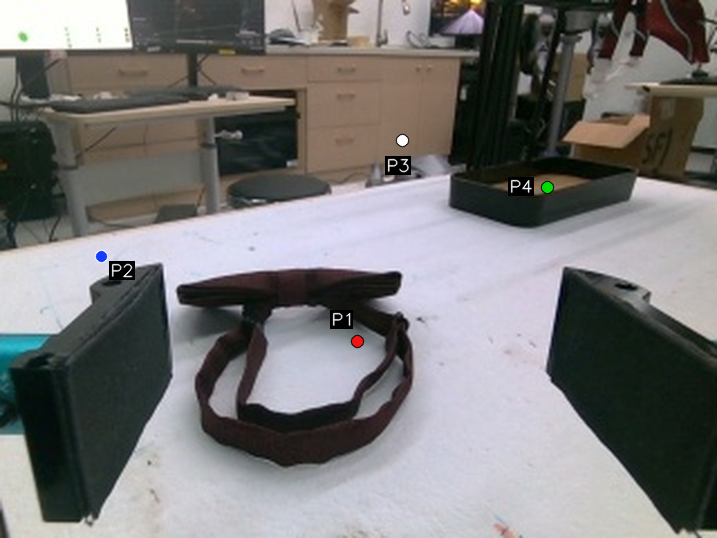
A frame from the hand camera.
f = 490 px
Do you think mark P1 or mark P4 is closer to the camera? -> mark P1
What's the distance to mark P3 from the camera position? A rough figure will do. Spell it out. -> one hundred thirty-four inches
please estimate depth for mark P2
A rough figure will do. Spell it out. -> fourteen inches
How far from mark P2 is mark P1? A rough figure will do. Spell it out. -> nine inches
